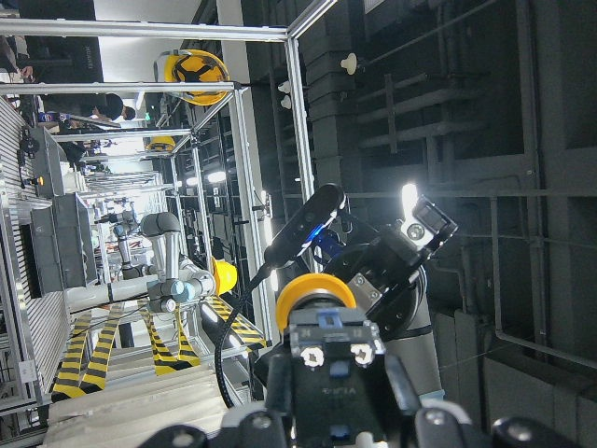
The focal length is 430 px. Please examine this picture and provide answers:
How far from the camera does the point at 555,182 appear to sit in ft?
8.751

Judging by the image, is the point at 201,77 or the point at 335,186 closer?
the point at 335,186

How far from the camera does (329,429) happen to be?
110 mm

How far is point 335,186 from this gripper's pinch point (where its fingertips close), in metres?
0.206

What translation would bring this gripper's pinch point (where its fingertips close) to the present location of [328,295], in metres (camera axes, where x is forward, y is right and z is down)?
(0.021, -0.001, -0.028)

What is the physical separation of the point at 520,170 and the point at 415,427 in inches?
123.48

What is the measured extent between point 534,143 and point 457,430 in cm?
305.4

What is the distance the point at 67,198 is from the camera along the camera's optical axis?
176.6 cm

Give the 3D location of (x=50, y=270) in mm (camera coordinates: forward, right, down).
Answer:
(1729, -1001, 178)

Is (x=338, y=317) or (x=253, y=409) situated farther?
(x=338, y=317)

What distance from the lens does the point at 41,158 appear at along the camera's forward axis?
2066mm

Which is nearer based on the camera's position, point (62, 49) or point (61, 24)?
point (61, 24)

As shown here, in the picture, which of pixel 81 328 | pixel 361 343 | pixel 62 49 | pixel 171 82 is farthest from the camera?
pixel 81 328

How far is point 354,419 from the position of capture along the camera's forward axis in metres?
0.116

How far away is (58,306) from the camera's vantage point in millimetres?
2262

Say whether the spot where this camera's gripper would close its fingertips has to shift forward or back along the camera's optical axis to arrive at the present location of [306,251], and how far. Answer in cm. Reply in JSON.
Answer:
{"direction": "forward", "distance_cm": 22.0}

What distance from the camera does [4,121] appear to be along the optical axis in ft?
5.560

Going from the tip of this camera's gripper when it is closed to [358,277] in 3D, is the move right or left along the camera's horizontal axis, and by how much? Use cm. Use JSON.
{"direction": "right", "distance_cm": 2.4}

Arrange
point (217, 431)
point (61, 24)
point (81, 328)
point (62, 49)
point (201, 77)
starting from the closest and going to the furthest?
1. point (217, 431)
2. point (61, 24)
3. point (201, 77)
4. point (62, 49)
5. point (81, 328)

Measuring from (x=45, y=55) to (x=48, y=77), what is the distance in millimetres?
96

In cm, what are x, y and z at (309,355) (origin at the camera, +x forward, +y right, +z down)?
(12.7, 0.2, 3.8)

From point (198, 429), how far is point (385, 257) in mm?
179

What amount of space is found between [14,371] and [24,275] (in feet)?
1.135

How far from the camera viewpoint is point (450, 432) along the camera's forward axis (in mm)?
98

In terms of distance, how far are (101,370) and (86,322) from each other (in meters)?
1.073

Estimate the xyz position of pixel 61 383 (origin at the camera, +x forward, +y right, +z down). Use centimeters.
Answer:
(163.0, -90.7, 59.5)

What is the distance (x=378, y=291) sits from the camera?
0.272 meters
